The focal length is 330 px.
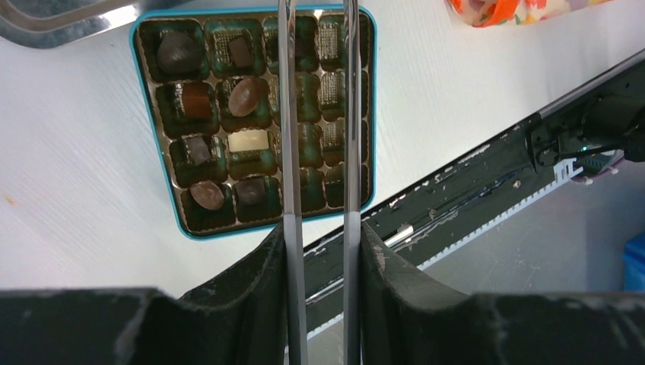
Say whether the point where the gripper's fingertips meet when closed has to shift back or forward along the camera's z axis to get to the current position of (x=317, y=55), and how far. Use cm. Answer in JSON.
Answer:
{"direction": "forward", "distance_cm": 12.1}

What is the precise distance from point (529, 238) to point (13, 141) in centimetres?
62.4

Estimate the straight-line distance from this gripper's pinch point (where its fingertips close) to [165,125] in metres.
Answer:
0.174

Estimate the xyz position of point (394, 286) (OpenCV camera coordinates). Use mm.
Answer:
(15, 23, 74)

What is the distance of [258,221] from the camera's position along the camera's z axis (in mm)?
306

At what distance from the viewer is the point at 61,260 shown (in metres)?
0.318

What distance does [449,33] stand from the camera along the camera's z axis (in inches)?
13.39

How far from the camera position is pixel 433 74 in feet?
1.159

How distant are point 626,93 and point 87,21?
0.604 m

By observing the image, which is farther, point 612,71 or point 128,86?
point 612,71

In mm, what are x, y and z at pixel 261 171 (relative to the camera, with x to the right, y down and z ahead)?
(-61, -11, 300)

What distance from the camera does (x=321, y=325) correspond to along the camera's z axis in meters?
0.445

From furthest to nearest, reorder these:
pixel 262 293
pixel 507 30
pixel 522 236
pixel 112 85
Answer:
pixel 522 236 → pixel 507 30 → pixel 112 85 → pixel 262 293

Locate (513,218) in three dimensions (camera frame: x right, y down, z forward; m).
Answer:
(0.267, 0.051, 0.472)

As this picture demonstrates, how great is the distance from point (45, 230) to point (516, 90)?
52.1 cm

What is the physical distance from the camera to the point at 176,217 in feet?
0.900

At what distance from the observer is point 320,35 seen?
26.2 centimetres

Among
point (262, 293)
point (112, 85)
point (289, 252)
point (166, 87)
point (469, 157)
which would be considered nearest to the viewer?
point (262, 293)

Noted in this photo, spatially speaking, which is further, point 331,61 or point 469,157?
point 469,157

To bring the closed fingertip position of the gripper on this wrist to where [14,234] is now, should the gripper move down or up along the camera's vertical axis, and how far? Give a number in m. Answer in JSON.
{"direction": "down", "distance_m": 0.028}

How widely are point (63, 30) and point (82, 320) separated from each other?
0.304 meters

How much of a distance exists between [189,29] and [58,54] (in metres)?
0.113

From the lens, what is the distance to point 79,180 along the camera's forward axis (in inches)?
11.64

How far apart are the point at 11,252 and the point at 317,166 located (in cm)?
29.6

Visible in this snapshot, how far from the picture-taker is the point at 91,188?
30.1cm

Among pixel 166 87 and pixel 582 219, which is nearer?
pixel 166 87

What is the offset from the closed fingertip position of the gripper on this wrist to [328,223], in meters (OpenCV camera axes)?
(0.003, 0.029, 0.241)
